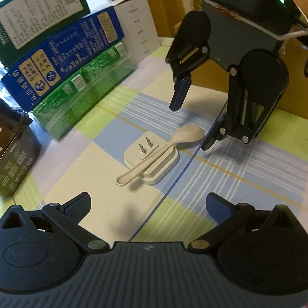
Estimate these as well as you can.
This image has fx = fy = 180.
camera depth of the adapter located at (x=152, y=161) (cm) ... 22.2
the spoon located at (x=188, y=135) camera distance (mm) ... 236
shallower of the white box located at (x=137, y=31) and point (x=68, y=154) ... point (x=68, y=154)
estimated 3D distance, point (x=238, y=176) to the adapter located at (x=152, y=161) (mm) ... 116
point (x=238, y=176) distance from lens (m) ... 0.215
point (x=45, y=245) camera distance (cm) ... 5.2
